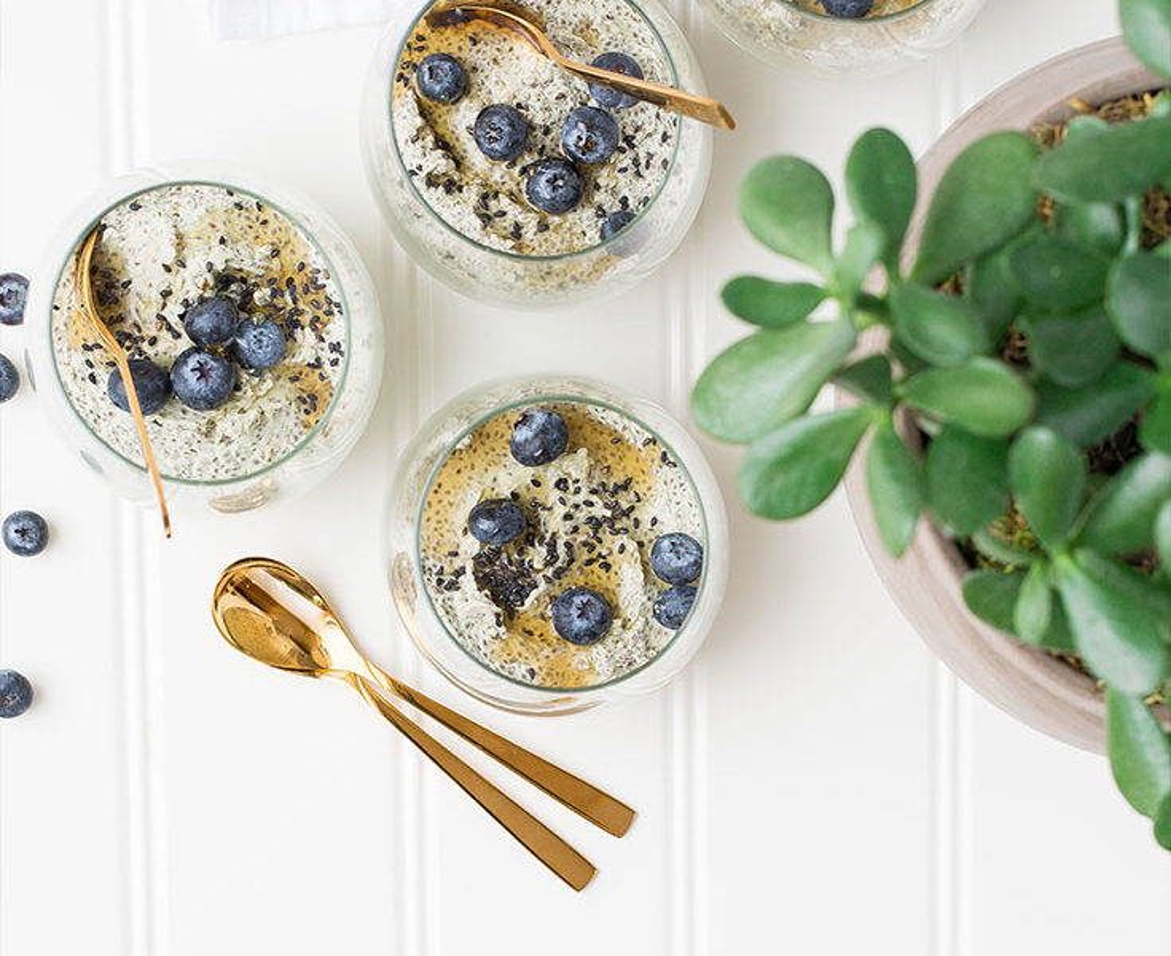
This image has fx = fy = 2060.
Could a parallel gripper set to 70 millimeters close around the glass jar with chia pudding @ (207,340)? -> no
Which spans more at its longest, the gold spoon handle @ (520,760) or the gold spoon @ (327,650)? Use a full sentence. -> Looking at the gold spoon handle @ (520,760) and the gold spoon @ (327,650), the one that is larger in reality is the gold spoon.
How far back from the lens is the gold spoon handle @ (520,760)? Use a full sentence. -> The z-distance from the camera to the gold spoon handle @ (520,760) is 600 millimeters.
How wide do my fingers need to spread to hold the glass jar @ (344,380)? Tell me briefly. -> The glass jar @ (344,380) has a width of 94 millimeters.
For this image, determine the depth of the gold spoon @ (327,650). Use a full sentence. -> The gold spoon @ (327,650) lies at roughly 606 millimeters from the camera.
